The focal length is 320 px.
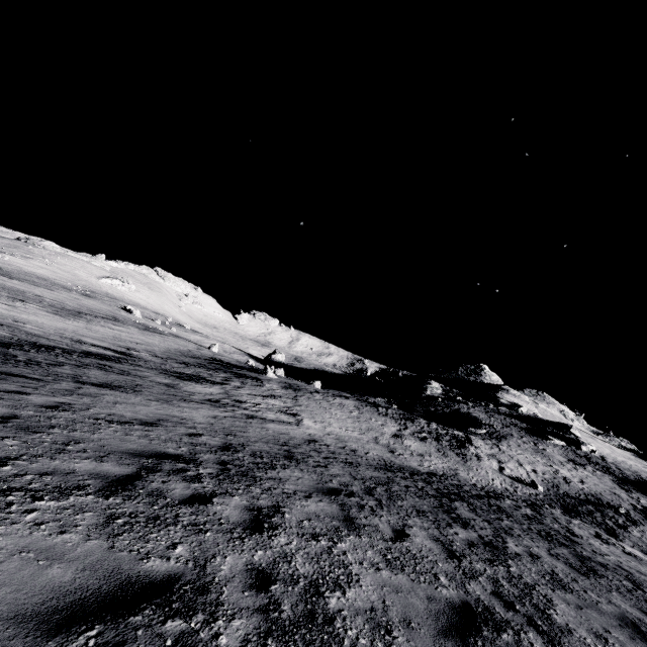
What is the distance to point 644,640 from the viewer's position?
5332 mm

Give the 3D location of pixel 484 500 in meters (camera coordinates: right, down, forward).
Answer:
(6.67, 7.34, 13.38)

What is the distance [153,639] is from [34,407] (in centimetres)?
666

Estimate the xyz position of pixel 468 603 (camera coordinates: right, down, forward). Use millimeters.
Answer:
(2111, 4067, 4707)

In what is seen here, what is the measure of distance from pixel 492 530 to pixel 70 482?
33.5 ft

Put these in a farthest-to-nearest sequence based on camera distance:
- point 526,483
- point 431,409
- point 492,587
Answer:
point 431,409, point 526,483, point 492,587

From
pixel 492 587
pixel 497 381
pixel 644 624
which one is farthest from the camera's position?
pixel 497 381

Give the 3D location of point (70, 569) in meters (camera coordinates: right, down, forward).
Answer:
(-2.33, 2.26, 2.97)

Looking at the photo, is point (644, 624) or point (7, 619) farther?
point (644, 624)

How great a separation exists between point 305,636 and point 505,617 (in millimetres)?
3431

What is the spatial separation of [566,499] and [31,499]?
26.9m

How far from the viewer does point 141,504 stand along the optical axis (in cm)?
450

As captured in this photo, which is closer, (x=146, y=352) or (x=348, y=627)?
(x=348, y=627)

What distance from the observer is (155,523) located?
13.7ft

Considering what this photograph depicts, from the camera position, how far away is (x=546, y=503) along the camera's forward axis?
1892 cm

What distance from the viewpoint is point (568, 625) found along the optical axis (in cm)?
501

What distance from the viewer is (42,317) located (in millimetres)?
22828

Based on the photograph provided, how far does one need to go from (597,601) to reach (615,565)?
475cm

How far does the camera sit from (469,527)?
8.76 m

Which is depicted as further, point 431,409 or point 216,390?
point 431,409

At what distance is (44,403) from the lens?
24.5 ft

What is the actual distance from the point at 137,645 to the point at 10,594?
3.58 ft

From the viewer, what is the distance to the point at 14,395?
24.1 feet
